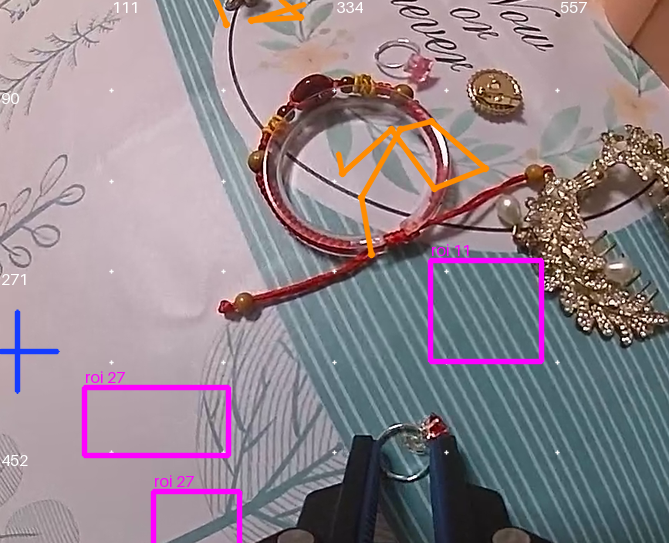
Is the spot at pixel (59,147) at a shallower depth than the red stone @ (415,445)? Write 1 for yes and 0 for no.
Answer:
0
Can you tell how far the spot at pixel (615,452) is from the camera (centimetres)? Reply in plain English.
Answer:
Looks like 11.7 centimeters.
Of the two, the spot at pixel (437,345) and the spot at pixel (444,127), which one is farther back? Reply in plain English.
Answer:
It's the spot at pixel (444,127).
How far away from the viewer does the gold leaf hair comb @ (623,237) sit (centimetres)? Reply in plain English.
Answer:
13.5 centimeters or so.
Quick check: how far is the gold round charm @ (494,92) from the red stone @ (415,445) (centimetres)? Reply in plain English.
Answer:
Estimated: 11.8 centimeters.
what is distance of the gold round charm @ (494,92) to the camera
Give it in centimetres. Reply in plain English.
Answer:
Roughly 14.9 centimeters from the viewpoint.
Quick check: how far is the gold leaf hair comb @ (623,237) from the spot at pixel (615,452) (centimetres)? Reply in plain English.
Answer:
It comes to 7.0 centimeters.
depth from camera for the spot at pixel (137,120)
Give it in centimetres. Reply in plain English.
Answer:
It's roughly 16.2 centimeters from the lens.
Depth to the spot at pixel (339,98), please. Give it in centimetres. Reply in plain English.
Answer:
Maybe 15.6 centimeters.
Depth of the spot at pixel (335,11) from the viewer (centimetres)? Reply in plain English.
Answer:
About 17.0 centimeters from the camera.
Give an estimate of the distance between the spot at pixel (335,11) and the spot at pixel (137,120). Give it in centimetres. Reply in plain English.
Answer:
roughly 8.6 centimeters
